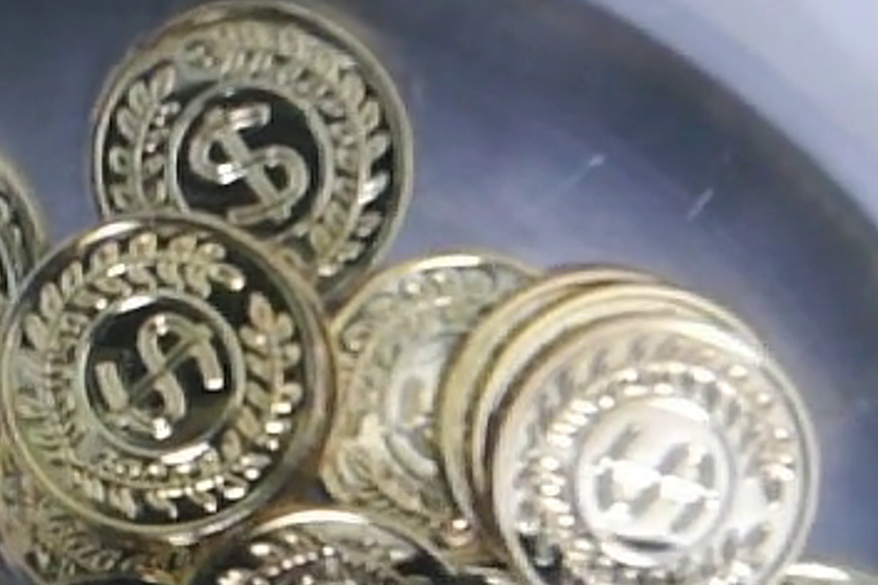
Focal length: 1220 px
Operator: Tell me the width of the topmost coin at [247, 115] in the real world. Answer in metres. Roughly is fine.
Robot: 0.03 m
Operator: Let's figure out how wide the gold coin at [165, 384] is. Answer in metres. Roughly is fine.
Robot: 0.03 m
